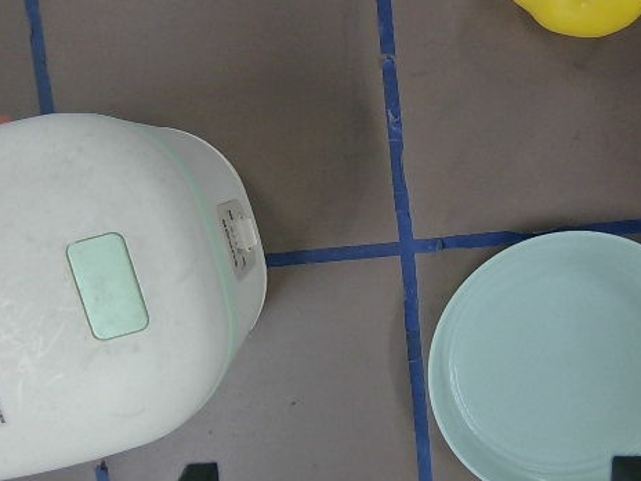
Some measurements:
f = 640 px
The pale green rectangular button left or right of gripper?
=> left
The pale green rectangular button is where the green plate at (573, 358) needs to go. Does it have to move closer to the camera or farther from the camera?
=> closer
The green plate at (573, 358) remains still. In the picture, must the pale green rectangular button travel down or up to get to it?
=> down
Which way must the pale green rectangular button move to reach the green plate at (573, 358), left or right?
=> right
